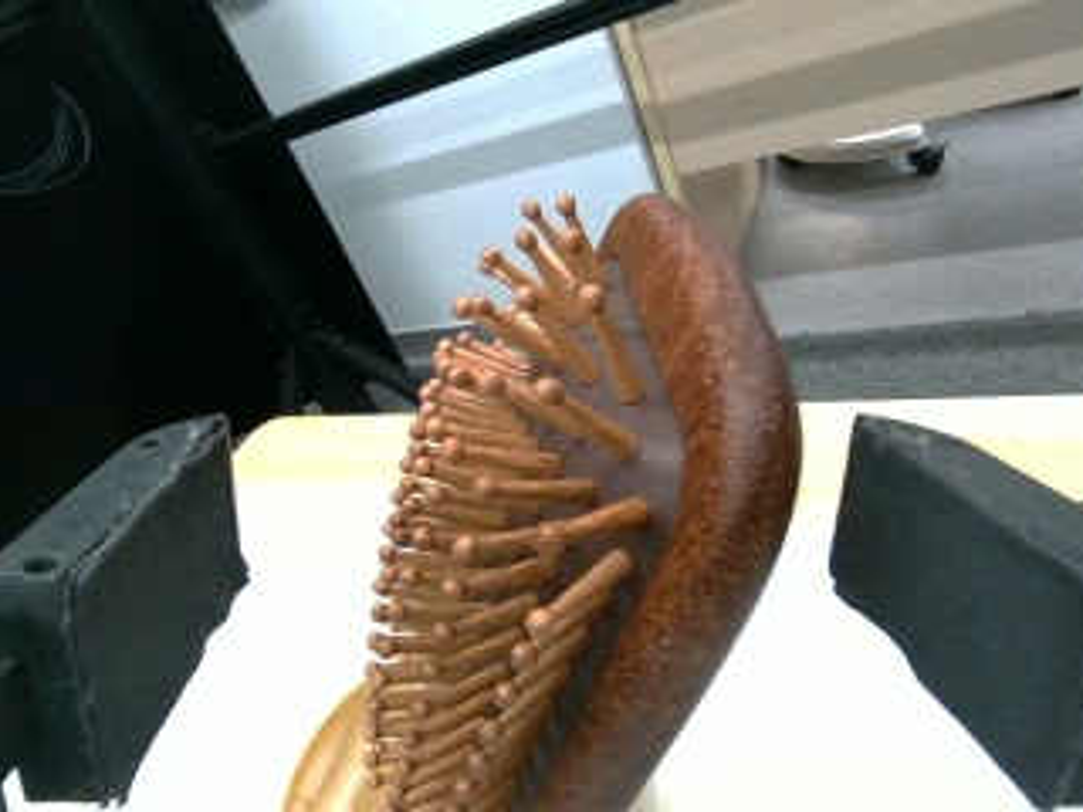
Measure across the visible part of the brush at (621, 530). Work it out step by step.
True span ~ 4.5 cm
Endpoints: (402, 467), (770, 573)
Apparent span = sqrt((770 - 402)**2 + (573 - 467)**2) = 383 px
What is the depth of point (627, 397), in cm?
7.6
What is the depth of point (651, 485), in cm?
8.7
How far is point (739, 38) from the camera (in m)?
1.127
